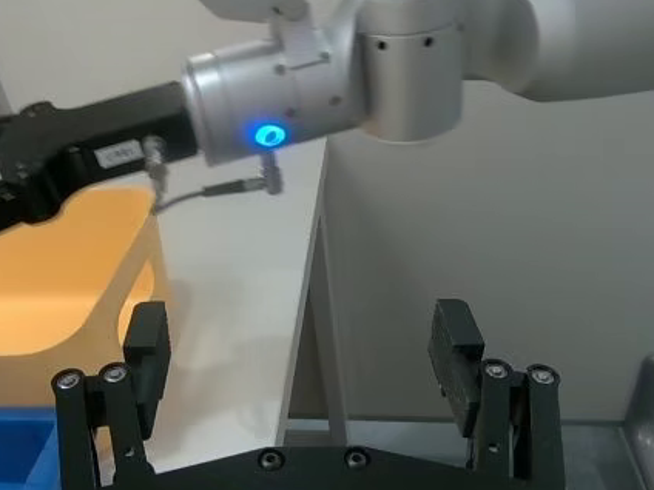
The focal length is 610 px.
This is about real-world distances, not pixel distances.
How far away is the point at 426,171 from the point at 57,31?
0.535 metres

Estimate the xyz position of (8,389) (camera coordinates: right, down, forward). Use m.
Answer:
(-0.200, 0.091, 0.362)

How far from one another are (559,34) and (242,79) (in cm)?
15.9

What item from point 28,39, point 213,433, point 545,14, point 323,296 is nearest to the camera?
point 545,14

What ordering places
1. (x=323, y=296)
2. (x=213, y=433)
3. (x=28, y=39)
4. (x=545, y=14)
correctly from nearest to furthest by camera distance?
(x=545, y=14)
(x=213, y=433)
(x=28, y=39)
(x=323, y=296)

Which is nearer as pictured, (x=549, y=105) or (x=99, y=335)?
(x=99, y=335)

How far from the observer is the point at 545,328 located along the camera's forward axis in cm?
103.9

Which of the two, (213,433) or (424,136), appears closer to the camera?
(424,136)

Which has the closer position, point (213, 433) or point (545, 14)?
point (545, 14)

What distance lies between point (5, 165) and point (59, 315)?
267 millimetres

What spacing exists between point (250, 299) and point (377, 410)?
687 millimetres

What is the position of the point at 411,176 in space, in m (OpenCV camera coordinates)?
(0.119, -0.098, 0.883)

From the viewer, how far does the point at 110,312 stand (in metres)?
0.385

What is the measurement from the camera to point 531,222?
92.0cm

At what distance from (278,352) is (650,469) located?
0.912 metres

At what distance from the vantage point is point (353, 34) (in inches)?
11.50

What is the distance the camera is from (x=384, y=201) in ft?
2.979

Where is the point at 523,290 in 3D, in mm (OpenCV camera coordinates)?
(312, 73, 993)

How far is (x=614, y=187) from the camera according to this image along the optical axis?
882 mm

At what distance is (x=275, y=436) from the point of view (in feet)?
1.423

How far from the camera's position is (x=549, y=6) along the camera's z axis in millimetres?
310

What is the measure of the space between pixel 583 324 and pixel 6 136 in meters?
0.960

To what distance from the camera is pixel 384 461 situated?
12.0cm
